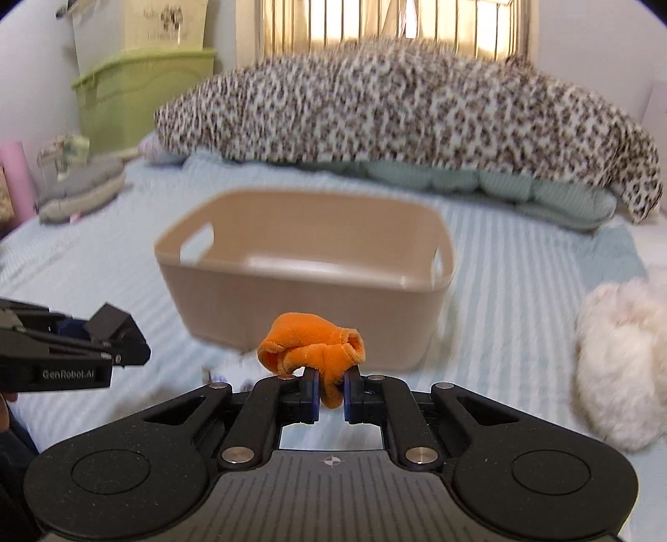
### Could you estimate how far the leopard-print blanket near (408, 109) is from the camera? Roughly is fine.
61 cm

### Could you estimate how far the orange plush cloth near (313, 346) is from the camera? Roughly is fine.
13 cm

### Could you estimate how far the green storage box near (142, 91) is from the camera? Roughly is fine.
92 cm

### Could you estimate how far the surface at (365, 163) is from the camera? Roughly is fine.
75 cm

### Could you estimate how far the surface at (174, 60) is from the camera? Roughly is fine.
98 cm

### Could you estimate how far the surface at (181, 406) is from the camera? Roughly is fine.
8 cm

